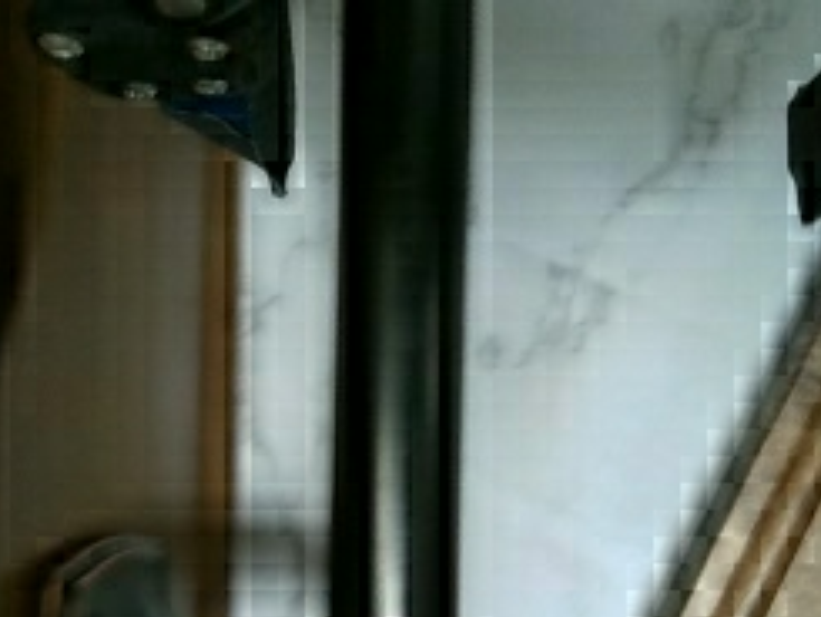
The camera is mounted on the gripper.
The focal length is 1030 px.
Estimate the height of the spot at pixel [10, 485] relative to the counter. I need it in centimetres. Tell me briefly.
Its height is 10.9 centimeters.

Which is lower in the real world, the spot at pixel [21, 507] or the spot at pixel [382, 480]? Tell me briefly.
The spot at pixel [382, 480] is lower.

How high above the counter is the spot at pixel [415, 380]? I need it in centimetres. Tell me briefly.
Its height is 7.9 centimeters.

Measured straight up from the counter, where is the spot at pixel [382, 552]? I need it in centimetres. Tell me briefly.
It's 8.2 centimeters up.

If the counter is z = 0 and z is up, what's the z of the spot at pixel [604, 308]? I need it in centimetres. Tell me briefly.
It's 0.0 centimeters up.

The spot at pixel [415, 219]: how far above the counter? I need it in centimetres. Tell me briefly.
Its height is 8.0 centimeters.

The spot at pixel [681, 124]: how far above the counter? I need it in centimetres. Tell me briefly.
Its height is 0.0 centimeters.

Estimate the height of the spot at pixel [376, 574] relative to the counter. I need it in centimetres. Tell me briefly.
Its height is 8.2 centimeters.

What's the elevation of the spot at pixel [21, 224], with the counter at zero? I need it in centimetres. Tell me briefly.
It's 11.0 centimeters up.

